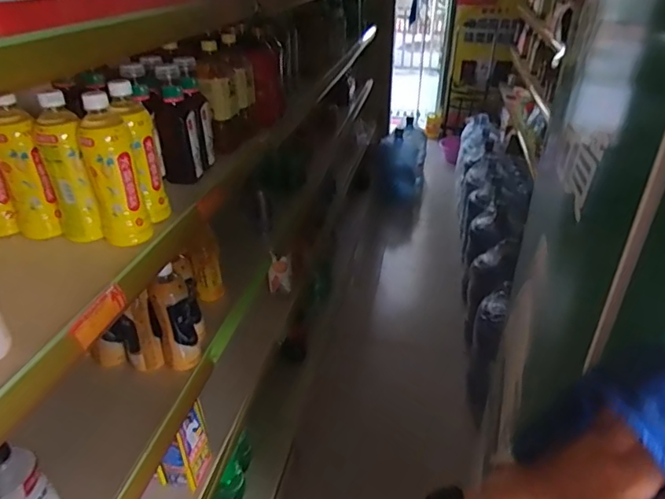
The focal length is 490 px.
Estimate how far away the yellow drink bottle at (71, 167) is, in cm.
67.9
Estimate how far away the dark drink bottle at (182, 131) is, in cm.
86.9
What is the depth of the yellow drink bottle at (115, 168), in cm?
68.1
